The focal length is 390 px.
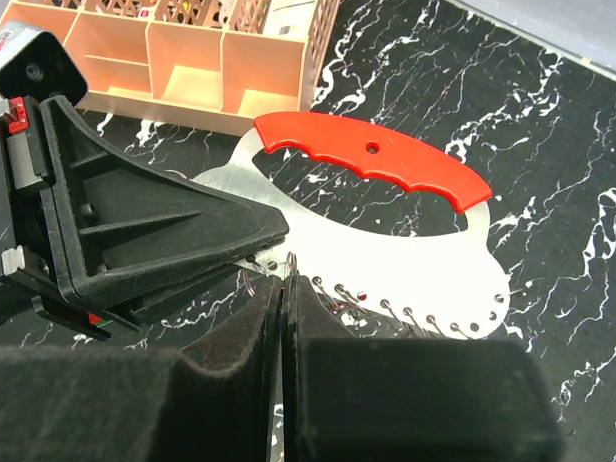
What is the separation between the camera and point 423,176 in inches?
7.23

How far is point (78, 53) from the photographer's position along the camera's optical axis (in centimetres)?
40.8

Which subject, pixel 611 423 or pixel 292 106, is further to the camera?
pixel 292 106

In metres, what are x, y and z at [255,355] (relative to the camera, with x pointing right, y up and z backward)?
(-0.010, -0.025, -0.077)

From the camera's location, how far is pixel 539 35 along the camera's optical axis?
0.46 meters

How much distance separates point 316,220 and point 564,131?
0.38m

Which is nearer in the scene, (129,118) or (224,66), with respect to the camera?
(224,66)

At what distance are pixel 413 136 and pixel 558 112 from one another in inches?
6.30

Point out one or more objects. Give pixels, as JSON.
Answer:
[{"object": "keyring", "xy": [370, 159]}]

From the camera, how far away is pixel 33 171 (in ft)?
0.50

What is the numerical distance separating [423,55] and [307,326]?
0.46 metres

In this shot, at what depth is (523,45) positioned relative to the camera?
0.46 meters

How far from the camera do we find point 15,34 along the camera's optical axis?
0.19m

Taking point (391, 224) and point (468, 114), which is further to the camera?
point (468, 114)

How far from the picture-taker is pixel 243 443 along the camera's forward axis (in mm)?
63

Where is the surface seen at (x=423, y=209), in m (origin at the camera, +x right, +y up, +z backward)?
(0.118, 0.022, -0.405)

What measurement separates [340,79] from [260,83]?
0.09 metres

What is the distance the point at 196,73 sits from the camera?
1.461 ft
